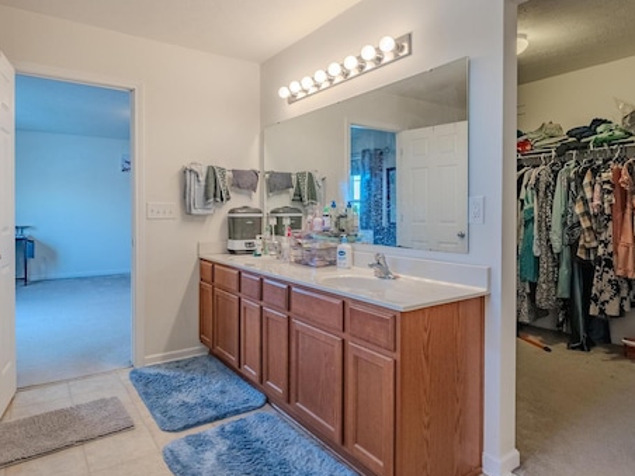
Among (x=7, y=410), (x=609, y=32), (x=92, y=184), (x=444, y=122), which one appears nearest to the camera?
(x=444, y=122)

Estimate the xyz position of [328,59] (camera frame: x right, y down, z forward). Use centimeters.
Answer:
(7, -120, 274)

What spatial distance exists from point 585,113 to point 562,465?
2986 millimetres

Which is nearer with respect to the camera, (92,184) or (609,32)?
(609,32)

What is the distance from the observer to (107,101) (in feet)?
15.5

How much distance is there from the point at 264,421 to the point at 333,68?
2.13 m

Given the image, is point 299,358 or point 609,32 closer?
point 299,358

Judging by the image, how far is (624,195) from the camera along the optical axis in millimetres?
3032

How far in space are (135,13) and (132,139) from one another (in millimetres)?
829

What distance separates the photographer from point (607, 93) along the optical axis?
346 centimetres

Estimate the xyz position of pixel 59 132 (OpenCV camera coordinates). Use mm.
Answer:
(-4103, -1683, 6499)

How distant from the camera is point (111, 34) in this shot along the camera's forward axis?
284 cm

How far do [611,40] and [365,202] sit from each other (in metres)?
2.25

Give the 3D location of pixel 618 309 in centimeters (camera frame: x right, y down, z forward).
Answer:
(231, 54, 323)

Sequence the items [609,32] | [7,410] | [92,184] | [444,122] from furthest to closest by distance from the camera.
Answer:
[92,184] → [609,32] → [7,410] → [444,122]

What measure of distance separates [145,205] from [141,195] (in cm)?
8

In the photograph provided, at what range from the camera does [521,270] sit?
357cm

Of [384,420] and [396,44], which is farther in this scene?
[396,44]

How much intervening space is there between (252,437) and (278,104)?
2366 mm

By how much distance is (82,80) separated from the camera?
2.77 m

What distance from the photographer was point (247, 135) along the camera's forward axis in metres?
3.46

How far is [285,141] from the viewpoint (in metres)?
3.24

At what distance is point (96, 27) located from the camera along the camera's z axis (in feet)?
9.11
